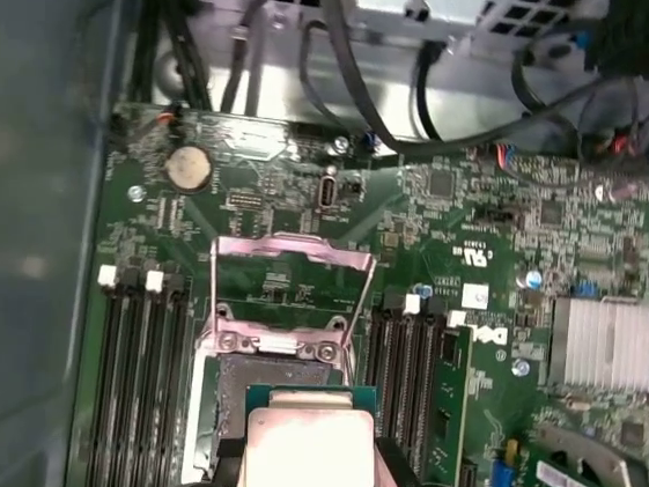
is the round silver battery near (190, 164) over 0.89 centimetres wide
Yes
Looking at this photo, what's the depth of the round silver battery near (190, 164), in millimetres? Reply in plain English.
The z-distance from the camera to the round silver battery near (190, 164) is 213 millimetres.
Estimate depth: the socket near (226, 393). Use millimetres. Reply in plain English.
Along the camera's viewing axis, the socket near (226, 393) is 213 millimetres out.
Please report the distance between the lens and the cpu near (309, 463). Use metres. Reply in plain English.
The cpu near (309, 463) has a depth from the camera of 0.147 metres.
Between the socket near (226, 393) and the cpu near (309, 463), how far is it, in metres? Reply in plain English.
Taking depth into account, the cpu near (309, 463) and the socket near (226, 393) are 0.074 metres apart.
